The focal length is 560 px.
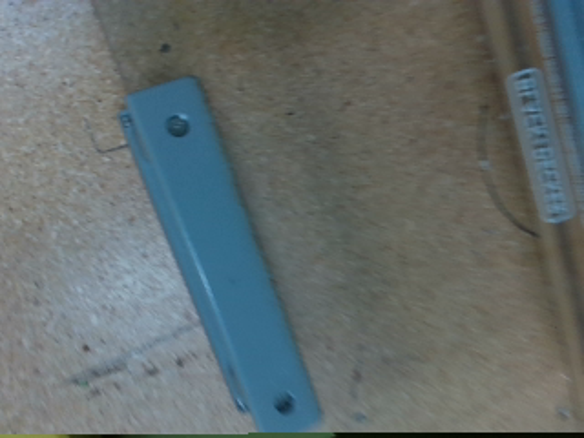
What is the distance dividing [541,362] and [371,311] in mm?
104

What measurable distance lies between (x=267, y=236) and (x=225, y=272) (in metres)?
0.071

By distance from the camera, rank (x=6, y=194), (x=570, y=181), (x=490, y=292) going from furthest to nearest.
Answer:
1. (x=490, y=292)
2. (x=570, y=181)
3. (x=6, y=194)

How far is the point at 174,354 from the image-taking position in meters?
0.249

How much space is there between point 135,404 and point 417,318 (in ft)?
0.454

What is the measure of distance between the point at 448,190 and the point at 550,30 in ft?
0.273

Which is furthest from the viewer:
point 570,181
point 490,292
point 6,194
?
point 490,292

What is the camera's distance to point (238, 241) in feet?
0.608

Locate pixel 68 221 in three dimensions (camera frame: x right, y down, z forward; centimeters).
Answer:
(-9.6, 0.2, 23.1)

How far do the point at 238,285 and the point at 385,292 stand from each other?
10.8 cm

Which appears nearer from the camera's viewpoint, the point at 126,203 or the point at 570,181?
the point at 126,203

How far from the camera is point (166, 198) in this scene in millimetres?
178

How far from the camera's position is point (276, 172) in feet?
0.829

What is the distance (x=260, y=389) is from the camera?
0.194 metres

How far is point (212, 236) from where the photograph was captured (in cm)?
18.3

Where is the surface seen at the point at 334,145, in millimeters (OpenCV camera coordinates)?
(16, -33, 259)

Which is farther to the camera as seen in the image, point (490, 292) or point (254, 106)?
point (490, 292)

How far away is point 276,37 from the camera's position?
246 millimetres

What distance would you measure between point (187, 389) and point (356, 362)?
82 millimetres

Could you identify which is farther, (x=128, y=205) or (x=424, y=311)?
(x=424, y=311)

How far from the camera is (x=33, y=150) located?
225 mm

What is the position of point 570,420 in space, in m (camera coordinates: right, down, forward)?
(0.150, 0.113, 0.311)

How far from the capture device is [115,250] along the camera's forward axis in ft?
0.780
